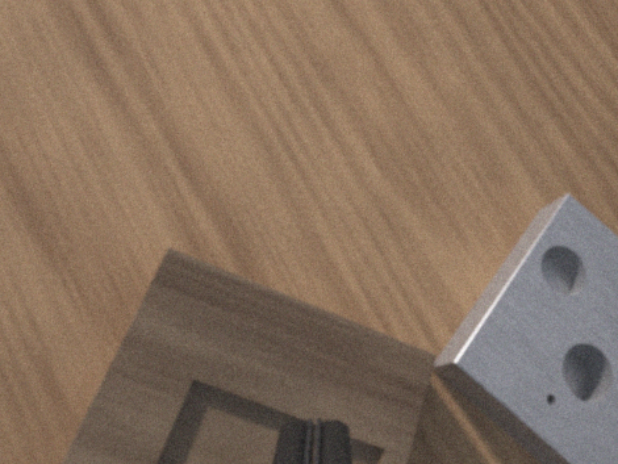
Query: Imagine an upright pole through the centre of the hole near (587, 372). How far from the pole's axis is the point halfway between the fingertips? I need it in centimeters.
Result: 14.2 centimeters
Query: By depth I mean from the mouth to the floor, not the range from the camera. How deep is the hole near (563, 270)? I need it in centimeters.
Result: 1.1 centimeters
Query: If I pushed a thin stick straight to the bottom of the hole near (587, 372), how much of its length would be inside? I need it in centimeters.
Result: 1.7 centimeters
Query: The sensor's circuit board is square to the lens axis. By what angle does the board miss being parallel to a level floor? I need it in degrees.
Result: 22 degrees
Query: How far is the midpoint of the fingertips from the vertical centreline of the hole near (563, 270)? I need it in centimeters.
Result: 15.1 centimeters
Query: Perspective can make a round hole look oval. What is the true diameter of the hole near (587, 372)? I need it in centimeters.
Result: 2.5 centimeters
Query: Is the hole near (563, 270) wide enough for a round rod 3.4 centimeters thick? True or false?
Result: false
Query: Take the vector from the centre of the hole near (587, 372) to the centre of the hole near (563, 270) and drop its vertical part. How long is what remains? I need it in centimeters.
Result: 4.6 centimeters
